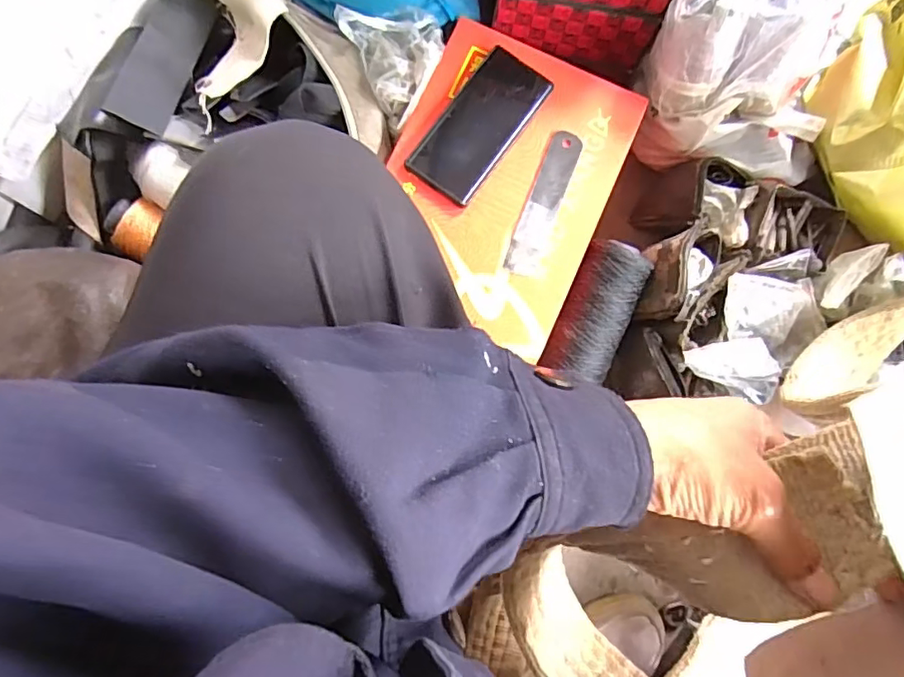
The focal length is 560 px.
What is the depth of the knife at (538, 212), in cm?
55.0
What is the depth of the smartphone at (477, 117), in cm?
54.9
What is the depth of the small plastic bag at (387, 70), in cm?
54.5
